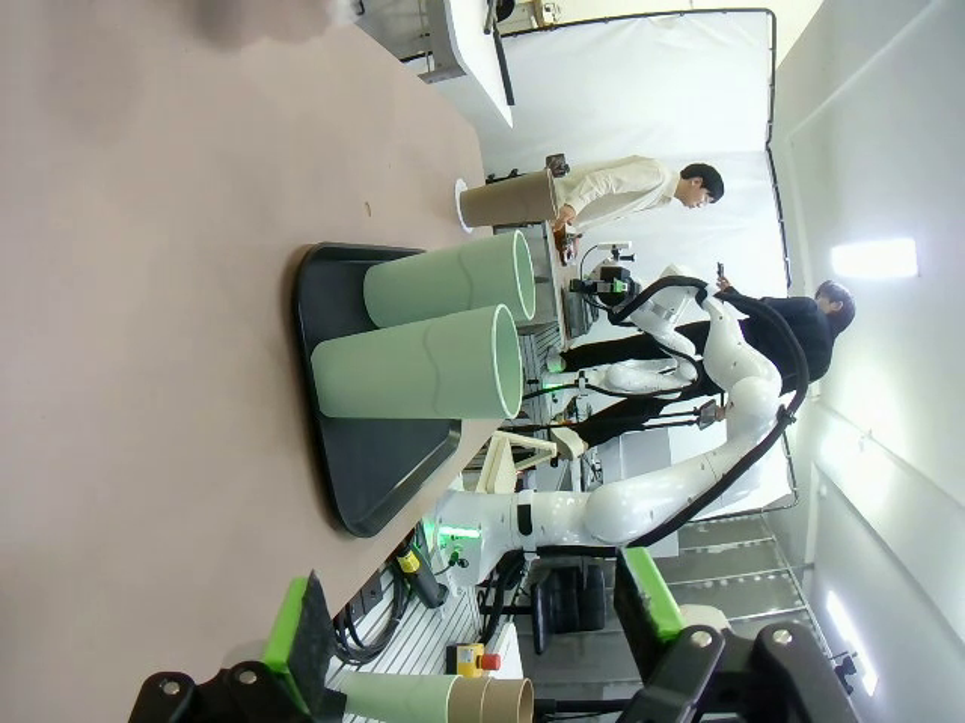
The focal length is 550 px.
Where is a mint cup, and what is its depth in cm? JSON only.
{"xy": [447, 368], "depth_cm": 36.9}
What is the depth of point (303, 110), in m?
0.439
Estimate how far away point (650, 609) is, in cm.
10.6
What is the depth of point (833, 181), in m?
3.151
